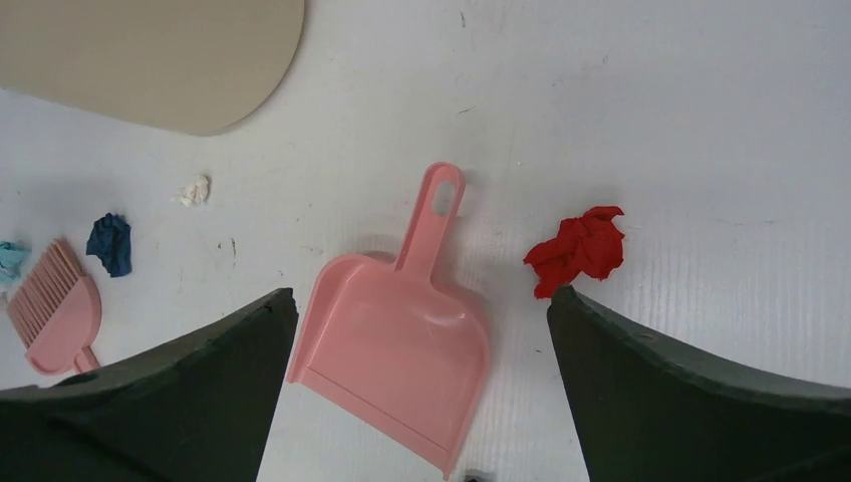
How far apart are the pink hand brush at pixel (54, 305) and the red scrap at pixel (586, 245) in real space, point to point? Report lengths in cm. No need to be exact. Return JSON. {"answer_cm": 52}
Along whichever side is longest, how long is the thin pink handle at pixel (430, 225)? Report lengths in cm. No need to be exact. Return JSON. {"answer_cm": 7}
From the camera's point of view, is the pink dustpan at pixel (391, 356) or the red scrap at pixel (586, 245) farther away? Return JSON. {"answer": "pink dustpan"}
